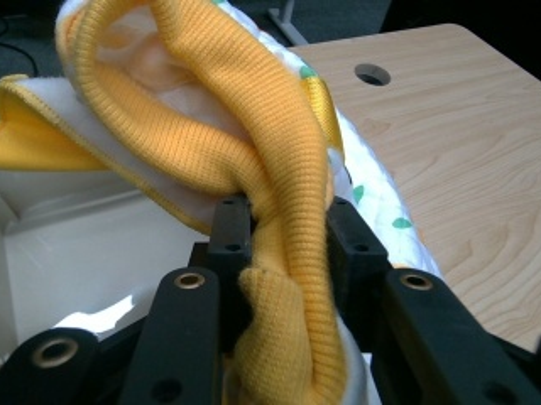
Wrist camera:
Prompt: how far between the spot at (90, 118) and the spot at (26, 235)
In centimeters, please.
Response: 21.5

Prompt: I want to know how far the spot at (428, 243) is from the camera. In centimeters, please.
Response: 34.2

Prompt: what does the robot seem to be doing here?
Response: it seems to be picking up or moving a piece of fabric with its gripper.

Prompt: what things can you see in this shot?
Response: yellow ribbed fabric, black gripper fingers, a white bin or tray, a wood-look table

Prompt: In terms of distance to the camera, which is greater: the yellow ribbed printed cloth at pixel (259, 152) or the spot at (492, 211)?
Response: spot at (492, 211)

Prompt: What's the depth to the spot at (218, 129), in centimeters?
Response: 11.0

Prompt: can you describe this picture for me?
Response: a black gripper holds a bunched-up yellow ribbed cloth with white printed parts, over a white container next to a light wood-look table.

